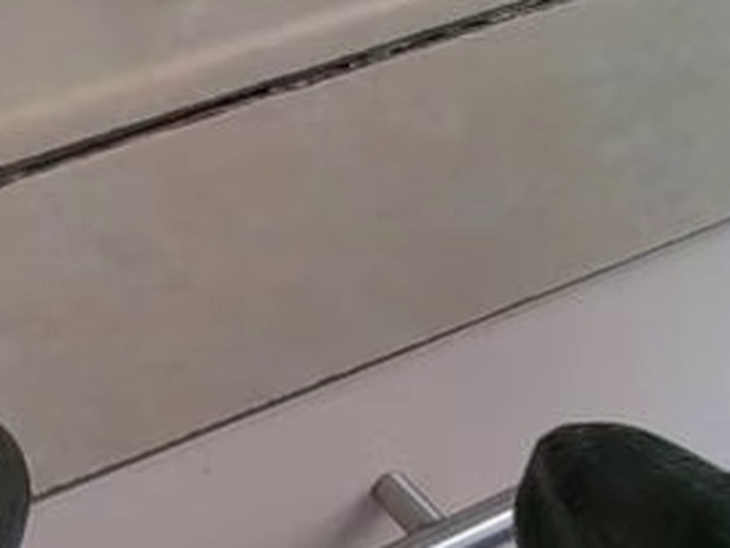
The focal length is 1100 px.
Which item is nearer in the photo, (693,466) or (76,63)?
(693,466)

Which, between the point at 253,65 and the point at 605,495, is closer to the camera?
the point at 605,495

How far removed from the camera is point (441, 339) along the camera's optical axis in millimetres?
261

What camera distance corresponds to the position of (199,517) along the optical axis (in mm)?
247

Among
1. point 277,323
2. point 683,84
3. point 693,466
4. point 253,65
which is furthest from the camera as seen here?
point 683,84

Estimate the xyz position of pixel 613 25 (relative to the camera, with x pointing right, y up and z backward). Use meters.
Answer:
(0.050, 0.051, -0.241)

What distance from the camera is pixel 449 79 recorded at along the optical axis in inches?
8.87

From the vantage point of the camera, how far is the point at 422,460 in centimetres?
27.8

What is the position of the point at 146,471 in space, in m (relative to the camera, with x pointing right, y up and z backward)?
(-0.048, -0.043, -0.233)

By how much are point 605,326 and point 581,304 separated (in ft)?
0.044

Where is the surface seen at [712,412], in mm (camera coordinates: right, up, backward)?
(100, -41, -336)

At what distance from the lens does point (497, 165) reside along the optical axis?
0.241 metres

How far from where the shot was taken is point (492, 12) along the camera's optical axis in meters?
0.228

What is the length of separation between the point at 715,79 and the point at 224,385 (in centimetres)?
13.2

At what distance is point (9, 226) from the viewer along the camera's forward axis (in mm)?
190

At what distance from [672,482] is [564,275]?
18.3 cm

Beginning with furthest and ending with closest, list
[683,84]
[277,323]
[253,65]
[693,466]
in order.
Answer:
[683,84] > [277,323] > [253,65] > [693,466]

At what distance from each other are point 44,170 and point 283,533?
4.56 inches

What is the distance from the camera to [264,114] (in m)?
0.207

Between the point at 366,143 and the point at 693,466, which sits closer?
the point at 693,466

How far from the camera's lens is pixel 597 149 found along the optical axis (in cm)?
25.4

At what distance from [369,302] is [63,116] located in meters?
0.081

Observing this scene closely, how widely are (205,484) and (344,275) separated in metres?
0.058
